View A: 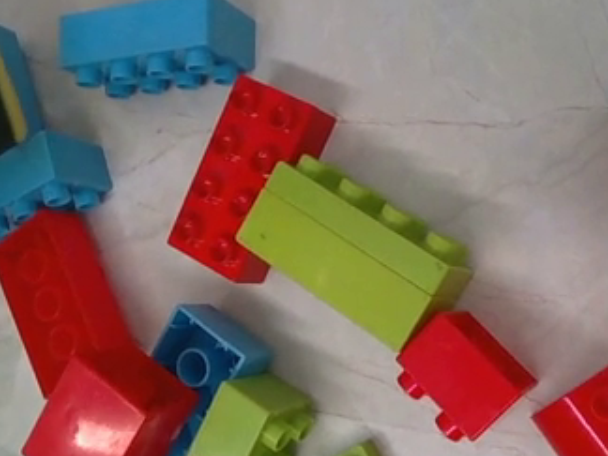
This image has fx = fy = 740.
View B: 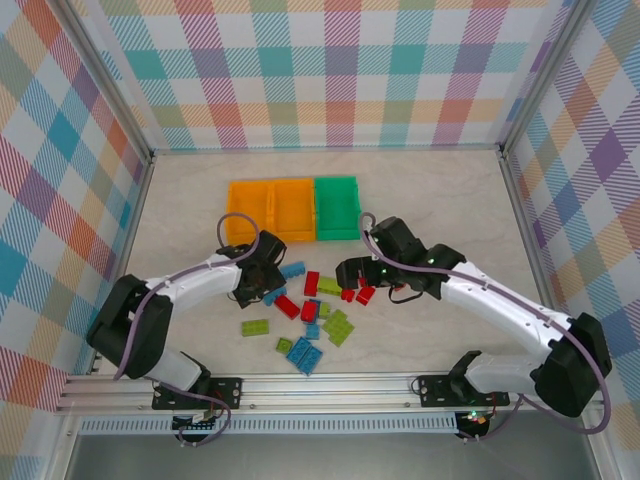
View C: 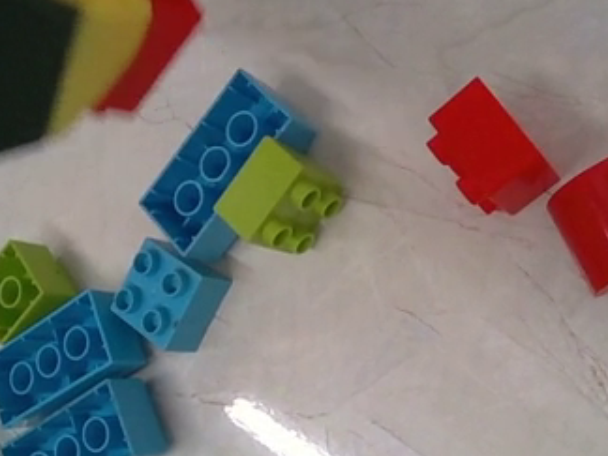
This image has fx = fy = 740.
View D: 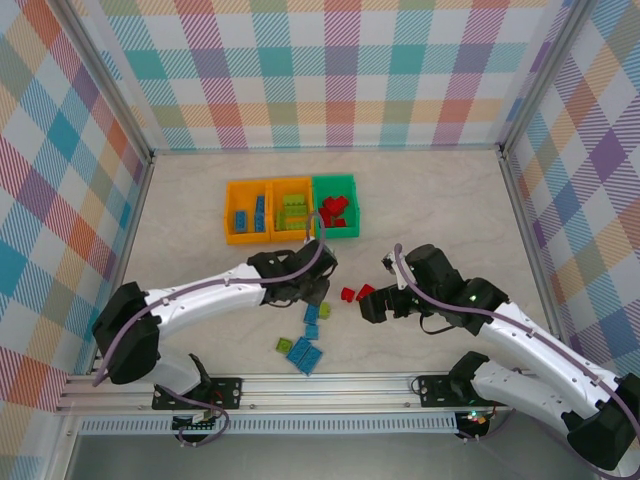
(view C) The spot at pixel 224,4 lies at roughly 12.1 inches from the camera.
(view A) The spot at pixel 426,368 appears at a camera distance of 8.0 inches.
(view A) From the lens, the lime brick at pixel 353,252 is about 8.4 inches away.
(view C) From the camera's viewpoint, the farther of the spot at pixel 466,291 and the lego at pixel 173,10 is the spot at pixel 466,291.
